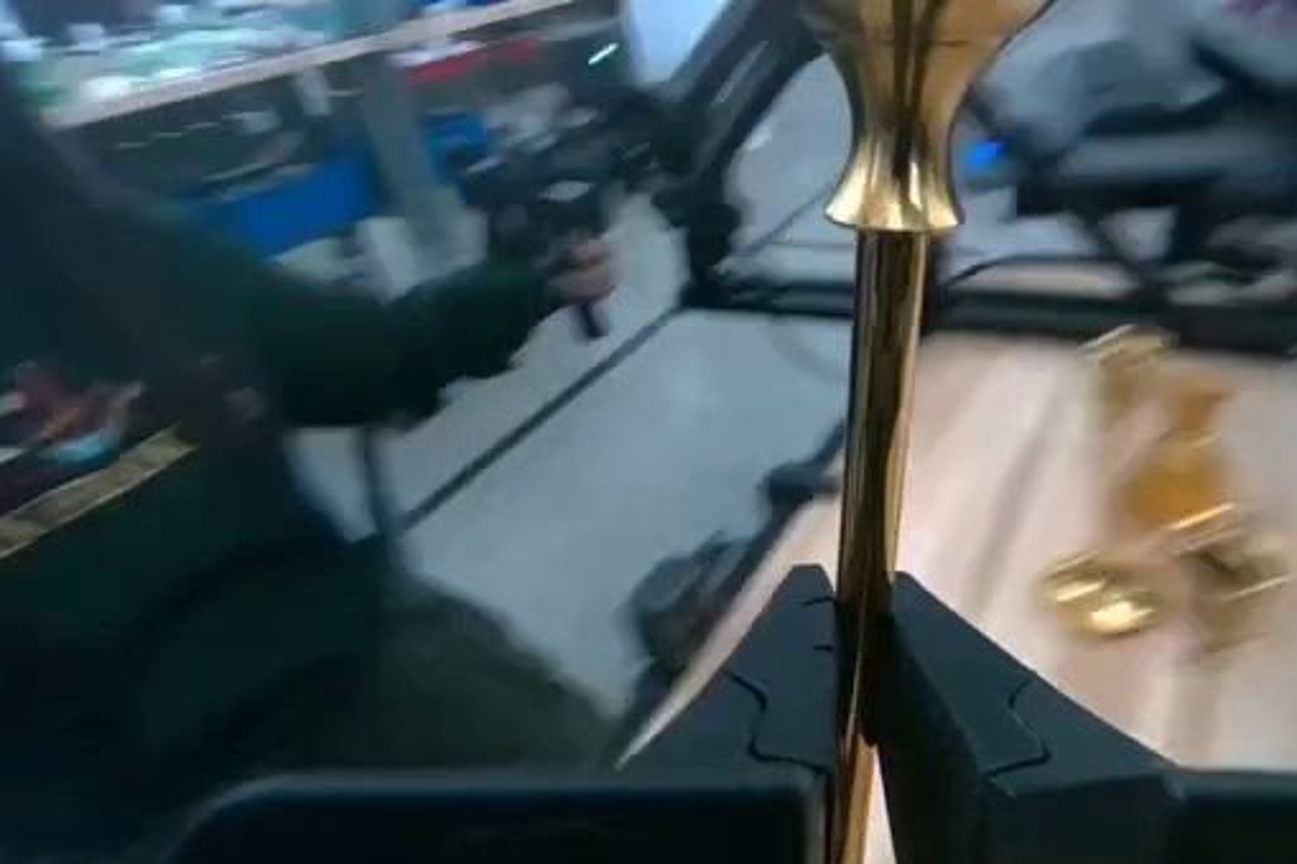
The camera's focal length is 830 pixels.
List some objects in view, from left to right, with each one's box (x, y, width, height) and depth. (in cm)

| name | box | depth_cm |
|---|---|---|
| brass candle holder part | [795, 0, 257, 234] | 7.5 |
| round brass dish | [1040, 553, 122, 84] | 47.2 |

